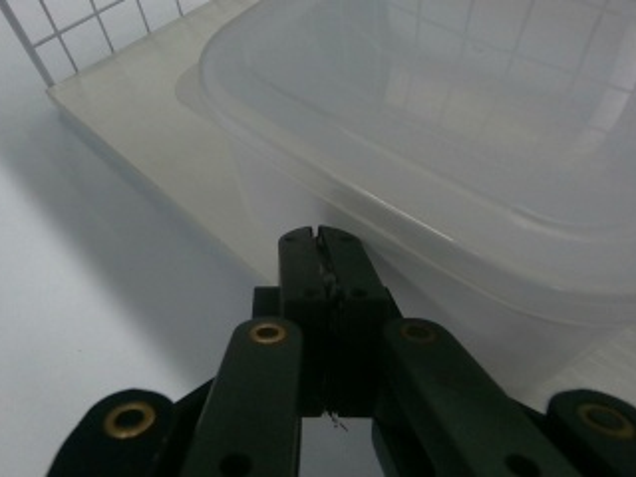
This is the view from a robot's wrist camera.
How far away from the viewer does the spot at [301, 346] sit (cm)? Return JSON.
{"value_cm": 6.8}
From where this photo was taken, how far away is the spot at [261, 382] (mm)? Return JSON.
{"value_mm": 60}
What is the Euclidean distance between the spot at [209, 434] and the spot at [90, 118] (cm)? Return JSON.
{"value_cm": 20.1}
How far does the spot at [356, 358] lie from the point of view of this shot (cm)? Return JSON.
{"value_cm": 7.8}
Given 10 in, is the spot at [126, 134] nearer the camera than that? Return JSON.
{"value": true}
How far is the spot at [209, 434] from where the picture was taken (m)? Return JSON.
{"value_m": 0.049}
